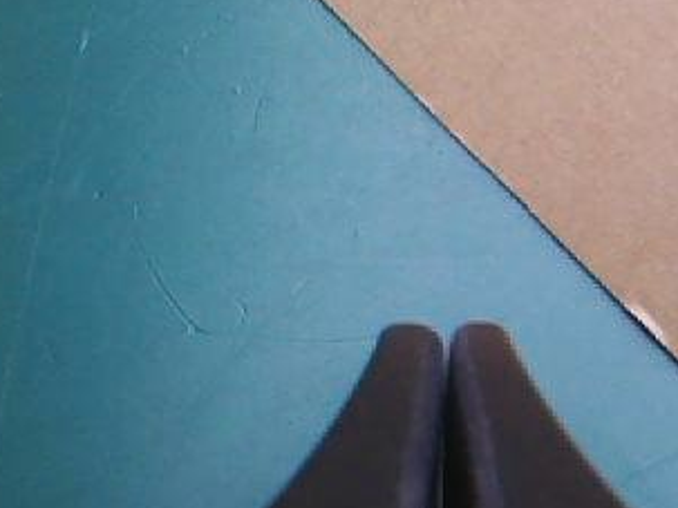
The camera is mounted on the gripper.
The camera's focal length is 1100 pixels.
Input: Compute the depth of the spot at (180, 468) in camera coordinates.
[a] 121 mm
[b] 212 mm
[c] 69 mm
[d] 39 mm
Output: [b]
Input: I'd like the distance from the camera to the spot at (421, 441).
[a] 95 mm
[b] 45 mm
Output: [a]
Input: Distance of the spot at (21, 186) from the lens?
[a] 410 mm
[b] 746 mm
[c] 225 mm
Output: [c]
